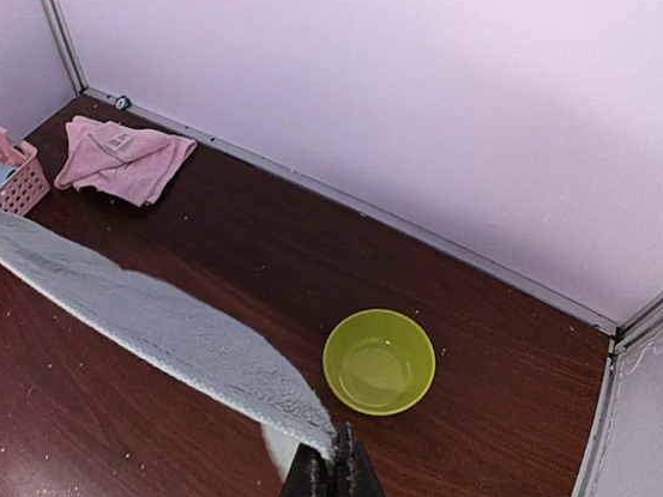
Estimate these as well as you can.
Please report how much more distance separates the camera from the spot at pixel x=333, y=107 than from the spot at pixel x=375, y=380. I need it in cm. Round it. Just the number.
8
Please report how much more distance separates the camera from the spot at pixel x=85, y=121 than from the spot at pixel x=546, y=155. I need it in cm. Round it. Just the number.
24
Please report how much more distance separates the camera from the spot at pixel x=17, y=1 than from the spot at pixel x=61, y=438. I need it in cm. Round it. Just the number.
18
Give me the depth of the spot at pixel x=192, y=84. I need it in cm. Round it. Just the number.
61
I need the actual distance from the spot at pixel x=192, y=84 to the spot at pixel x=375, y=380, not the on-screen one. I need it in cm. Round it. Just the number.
53
